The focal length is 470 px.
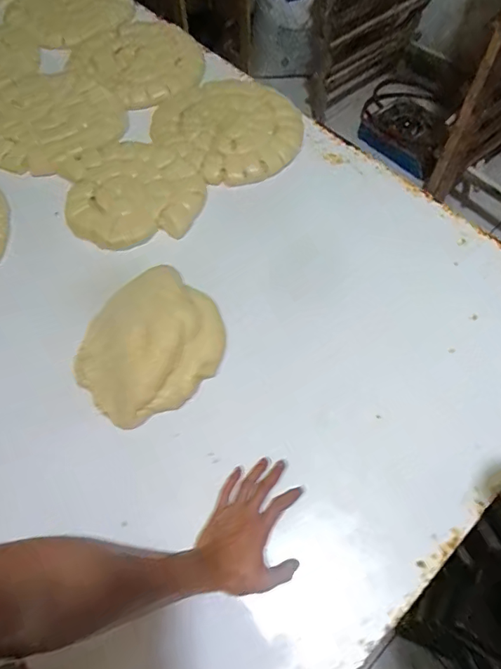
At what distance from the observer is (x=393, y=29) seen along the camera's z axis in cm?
205.7

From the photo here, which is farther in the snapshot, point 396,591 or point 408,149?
point 408,149

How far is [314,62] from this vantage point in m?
2.113

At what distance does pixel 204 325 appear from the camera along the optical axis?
0.746 meters

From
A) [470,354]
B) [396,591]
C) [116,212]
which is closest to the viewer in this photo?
[396,591]

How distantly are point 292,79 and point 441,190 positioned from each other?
0.875 meters

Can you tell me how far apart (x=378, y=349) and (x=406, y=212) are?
31.5cm

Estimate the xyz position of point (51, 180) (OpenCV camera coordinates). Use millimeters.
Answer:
(-410, -316, 974)

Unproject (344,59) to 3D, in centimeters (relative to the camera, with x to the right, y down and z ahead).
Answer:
(40.4, -118.3, 203.6)

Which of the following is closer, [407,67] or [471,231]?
[471,231]

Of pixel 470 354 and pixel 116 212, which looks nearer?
pixel 470 354

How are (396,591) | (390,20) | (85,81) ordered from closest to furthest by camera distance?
(396,591) → (85,81) → (390,20)

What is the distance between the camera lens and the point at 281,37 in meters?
2.110

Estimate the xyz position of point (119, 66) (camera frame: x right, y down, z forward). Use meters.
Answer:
(-0.315, -0.645, 1.139)

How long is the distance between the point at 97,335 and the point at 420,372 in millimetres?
530

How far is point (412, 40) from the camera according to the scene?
7.205 feet

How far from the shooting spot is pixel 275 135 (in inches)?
38.91

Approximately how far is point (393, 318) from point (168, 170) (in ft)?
1.768

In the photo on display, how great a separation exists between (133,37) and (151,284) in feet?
2.320

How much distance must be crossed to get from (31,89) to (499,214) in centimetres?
172.8

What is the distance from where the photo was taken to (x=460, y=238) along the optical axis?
2.923 feet

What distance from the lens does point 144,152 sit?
39.06 inches

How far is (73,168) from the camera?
3.186 feet
